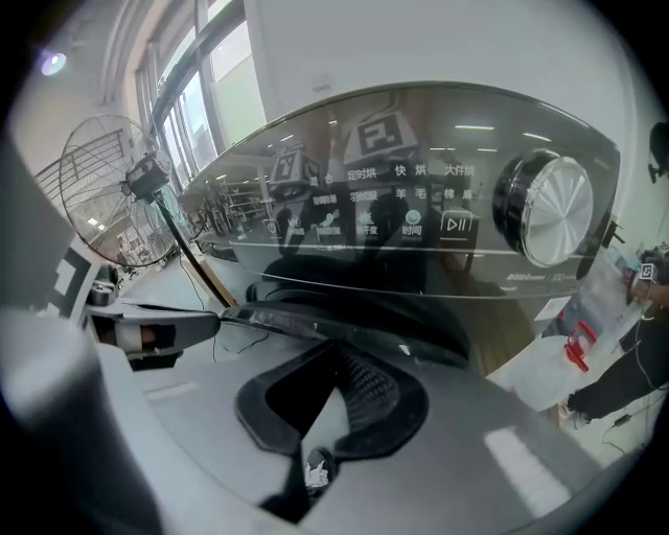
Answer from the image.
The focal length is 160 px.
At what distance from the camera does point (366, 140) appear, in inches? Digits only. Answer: 2.7
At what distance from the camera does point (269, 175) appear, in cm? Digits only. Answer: 10.0
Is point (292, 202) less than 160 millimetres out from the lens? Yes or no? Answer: yes
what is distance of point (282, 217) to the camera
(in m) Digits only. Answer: 0.119
